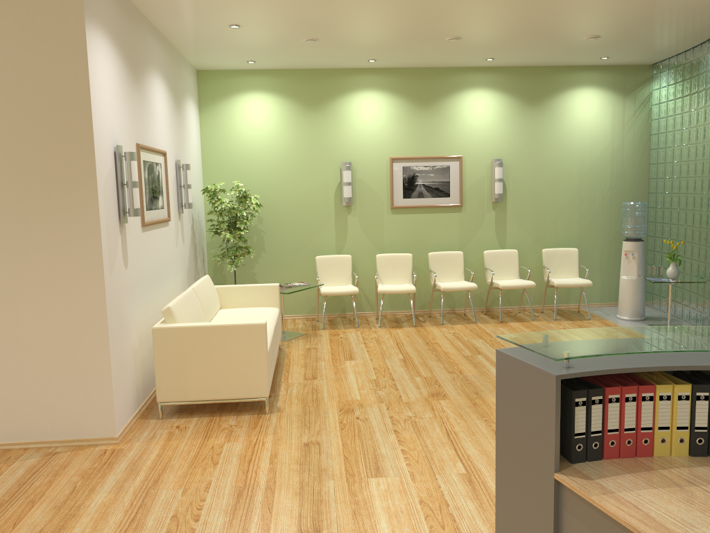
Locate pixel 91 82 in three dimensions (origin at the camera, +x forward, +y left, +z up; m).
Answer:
(4.12, 1.76, 1.23)

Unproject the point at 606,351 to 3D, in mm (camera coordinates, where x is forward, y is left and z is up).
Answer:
(2263, -925, -313)

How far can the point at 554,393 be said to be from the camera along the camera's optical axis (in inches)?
86.8

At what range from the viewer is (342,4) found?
211 inches

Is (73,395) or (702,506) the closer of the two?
(702,506)

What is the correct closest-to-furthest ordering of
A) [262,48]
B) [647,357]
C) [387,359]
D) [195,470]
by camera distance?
1. [647,357]
2. [195,470]
3. [387,359]
4. [262,48]

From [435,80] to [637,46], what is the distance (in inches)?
97.1

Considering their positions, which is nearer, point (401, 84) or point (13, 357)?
point (13, 357)

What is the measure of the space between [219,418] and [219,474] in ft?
3.26

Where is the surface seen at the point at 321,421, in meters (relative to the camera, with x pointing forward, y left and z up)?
(4.70, 0.26, -1.18)

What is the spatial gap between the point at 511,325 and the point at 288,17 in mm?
4528

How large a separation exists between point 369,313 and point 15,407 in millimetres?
5003

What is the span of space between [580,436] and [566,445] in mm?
74

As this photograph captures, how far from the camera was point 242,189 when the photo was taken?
302 inches

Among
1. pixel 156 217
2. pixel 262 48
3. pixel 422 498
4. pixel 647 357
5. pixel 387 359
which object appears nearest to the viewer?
pixel 647 357

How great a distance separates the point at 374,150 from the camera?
8318mm

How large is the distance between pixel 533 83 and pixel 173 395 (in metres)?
6.29

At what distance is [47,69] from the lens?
405 cm

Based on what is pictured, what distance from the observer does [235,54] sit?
7.18 meters

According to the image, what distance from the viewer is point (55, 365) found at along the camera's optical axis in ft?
14.1

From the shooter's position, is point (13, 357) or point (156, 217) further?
point (156, 217)

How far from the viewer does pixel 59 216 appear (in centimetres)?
417

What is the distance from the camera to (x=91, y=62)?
13.5 feet
